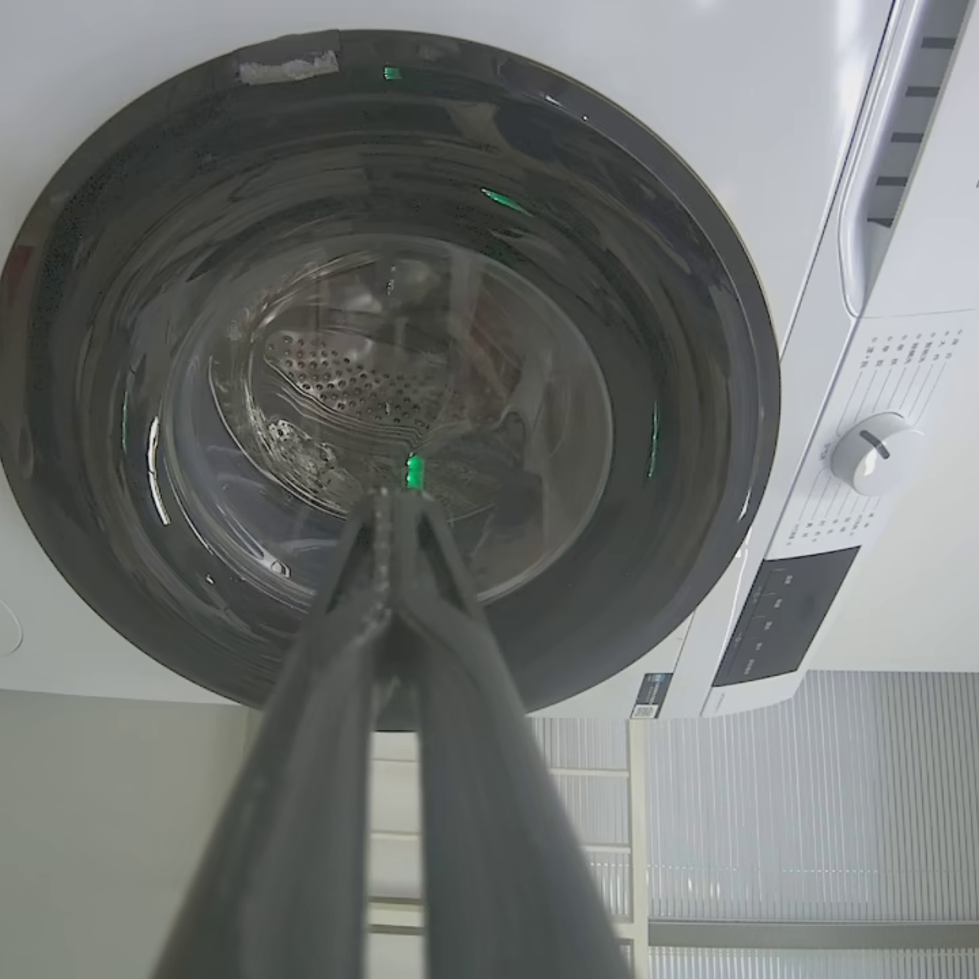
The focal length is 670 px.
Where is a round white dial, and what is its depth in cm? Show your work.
Location: (874, 457)
Edges: (851, 486), (903, 420)
Apparent size = sqrt((903 - 851)^2 + (486 - 420)^2) = 84 px
Physical size ≈ 5.8 cm
Depth = focal length * physical size / apparent size = 670 * 5.8 / 84 = 46.3 cm
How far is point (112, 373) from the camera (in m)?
0.42
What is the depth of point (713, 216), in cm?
34.1
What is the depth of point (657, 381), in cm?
40.2
